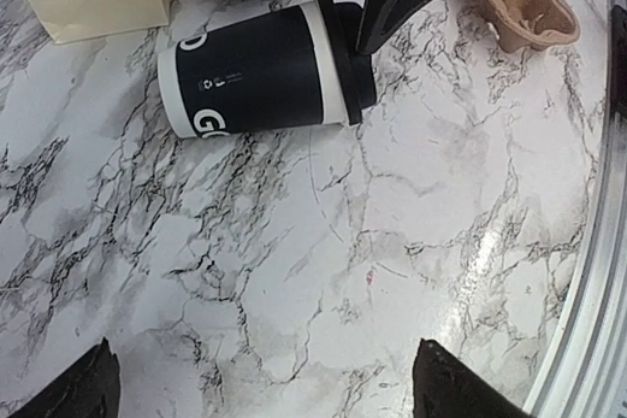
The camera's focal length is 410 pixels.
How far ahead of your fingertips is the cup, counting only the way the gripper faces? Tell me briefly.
Roughly 165 mm ahead of the tips.

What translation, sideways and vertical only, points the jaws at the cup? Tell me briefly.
2 mm to the left and 29 mm up, roughly.

